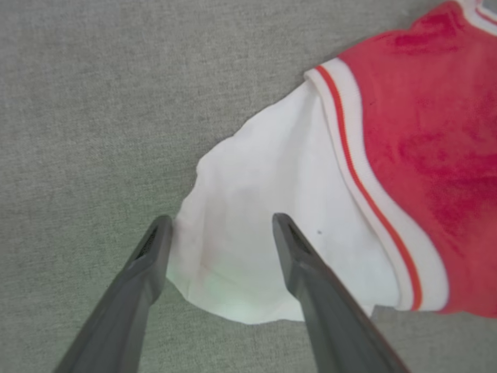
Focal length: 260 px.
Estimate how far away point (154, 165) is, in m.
0.132
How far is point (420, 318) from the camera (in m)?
0.144
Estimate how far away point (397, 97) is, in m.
0.129
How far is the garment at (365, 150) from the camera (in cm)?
13.1
